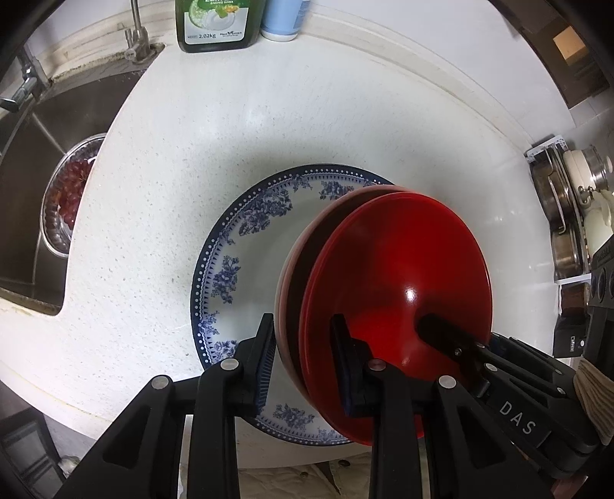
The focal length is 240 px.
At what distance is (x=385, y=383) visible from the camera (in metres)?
0.07

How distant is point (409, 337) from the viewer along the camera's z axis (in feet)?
0.47

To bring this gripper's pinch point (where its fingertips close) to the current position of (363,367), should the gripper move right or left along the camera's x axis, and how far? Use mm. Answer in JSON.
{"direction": "right", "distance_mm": 21}

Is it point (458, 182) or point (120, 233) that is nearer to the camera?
point (120, 233)

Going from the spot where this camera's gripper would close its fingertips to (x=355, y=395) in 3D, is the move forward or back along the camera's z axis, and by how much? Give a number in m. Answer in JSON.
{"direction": "back", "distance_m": 0.065}

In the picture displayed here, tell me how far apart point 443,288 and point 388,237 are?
2.01 inches

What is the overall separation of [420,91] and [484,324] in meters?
0.38

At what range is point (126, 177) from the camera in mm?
153

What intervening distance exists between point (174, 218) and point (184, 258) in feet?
0.11

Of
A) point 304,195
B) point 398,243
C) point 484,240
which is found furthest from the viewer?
point 484,240

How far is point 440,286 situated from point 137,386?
230mm

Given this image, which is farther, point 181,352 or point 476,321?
point 181,352

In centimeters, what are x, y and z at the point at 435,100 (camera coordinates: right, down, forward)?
(22.9, -28.0, 29.1)

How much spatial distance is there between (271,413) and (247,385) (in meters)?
0.09

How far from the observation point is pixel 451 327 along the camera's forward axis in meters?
0.12

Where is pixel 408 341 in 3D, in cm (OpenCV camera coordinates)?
(7.2, 5.5, 14.4)

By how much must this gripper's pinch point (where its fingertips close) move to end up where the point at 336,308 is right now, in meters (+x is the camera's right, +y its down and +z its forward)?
(0.020, -0.006, 0.008)

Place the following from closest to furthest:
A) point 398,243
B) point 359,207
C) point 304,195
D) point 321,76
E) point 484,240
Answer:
point 359,207
point 398,243
point 304,195
point 321,76
point 484,240

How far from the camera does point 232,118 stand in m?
0.19

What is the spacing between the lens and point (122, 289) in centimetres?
14.0

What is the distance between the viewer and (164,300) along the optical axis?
0.15 metres

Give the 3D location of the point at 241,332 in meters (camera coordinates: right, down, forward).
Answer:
(-0.039, 0.045, 0.140)

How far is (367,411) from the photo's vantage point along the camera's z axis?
6.3 cm

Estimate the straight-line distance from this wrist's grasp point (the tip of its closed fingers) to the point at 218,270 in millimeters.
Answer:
60

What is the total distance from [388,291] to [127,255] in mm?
194

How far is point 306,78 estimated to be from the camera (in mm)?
221
